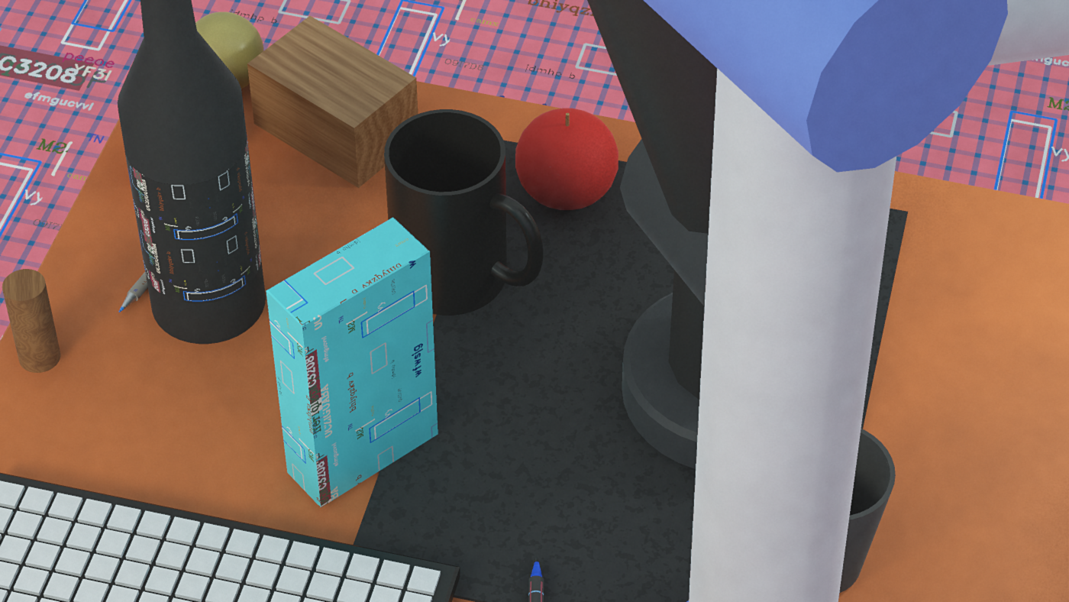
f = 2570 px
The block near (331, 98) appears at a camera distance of 1.75 metres.
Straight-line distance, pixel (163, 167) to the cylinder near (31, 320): 0.15 metres.
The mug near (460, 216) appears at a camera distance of 1.63 metres.
